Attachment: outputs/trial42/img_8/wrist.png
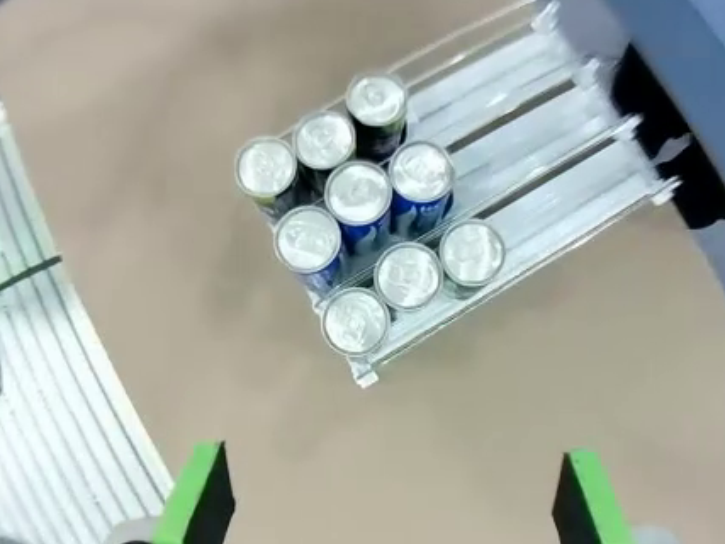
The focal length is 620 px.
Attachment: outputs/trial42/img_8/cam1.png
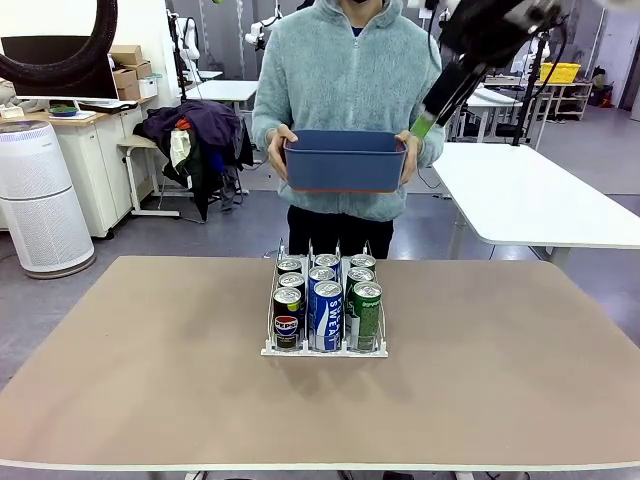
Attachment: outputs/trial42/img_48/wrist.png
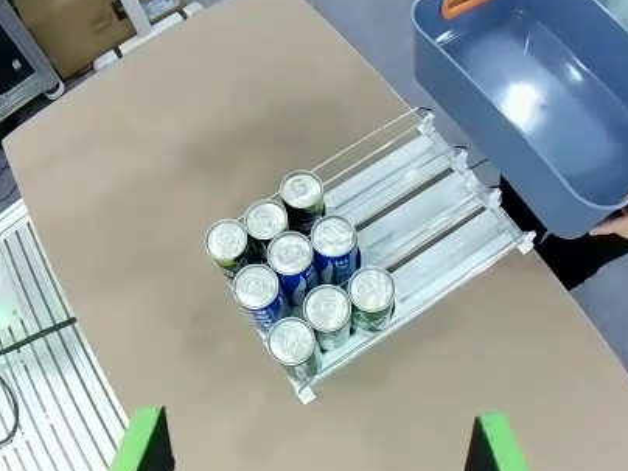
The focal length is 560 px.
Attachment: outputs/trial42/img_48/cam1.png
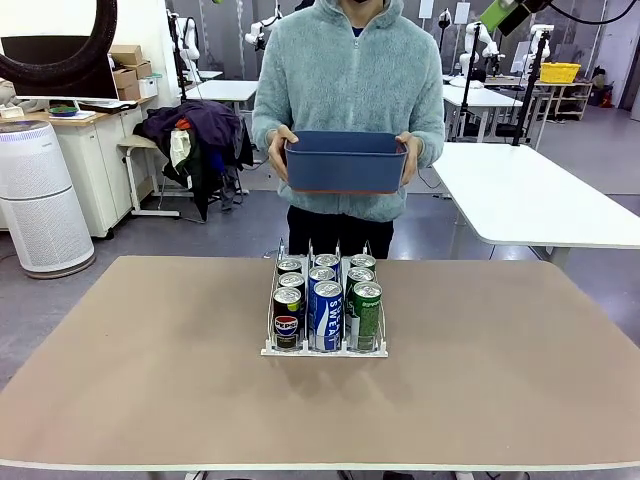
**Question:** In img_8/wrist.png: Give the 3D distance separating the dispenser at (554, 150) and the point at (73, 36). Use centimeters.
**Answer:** 58.2

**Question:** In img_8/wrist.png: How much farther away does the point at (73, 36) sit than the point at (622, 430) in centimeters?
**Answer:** 9.7

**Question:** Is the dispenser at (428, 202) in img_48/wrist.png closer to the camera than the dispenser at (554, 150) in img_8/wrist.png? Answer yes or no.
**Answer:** No

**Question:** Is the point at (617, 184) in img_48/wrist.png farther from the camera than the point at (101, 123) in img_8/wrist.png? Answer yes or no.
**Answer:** No

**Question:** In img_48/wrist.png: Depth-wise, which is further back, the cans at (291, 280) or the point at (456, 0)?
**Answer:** cans at (291, 280)

